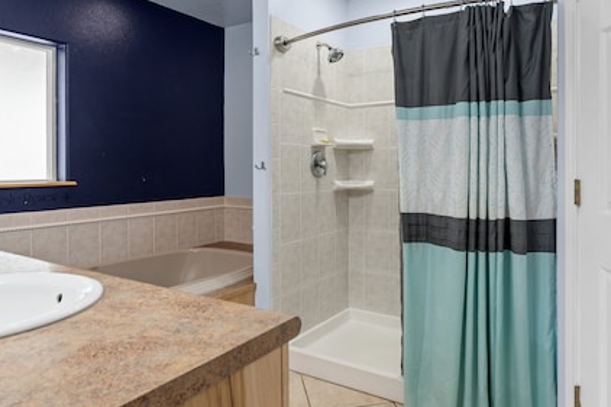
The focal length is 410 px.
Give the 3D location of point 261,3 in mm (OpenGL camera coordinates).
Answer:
(-248, 1161, -2313)

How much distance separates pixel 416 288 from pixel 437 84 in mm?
960

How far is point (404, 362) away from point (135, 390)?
162 centimetres

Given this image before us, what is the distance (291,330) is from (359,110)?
2.34 meters

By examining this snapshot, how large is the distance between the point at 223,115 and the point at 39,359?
3.06 meters

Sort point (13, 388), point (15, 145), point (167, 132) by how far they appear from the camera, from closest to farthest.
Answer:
point (13, 388)
point (15, 145)
point (167, 132)

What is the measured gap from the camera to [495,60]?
5.23 feet

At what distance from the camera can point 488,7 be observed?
161 centimetres

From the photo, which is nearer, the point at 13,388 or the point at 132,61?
the point at 13,388

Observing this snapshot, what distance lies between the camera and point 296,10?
8.15ft

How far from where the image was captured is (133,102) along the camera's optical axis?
9.83 feet

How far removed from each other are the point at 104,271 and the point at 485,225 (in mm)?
2325

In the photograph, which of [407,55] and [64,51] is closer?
[407,55]

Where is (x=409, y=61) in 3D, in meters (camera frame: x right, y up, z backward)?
(0.50, 0.69, -1.87)

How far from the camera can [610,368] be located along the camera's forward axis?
1241mm

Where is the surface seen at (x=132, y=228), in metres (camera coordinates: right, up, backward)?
(-1.18, -0.15, -3.03)

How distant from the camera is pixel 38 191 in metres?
2.58

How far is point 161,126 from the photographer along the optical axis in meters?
3.18

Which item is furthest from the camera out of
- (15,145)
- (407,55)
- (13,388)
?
(15,145)

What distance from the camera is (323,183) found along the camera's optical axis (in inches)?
109

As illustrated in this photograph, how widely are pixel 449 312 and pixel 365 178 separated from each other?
1.38 meters

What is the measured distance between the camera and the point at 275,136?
2.38m

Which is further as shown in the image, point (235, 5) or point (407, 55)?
point (235, 5)
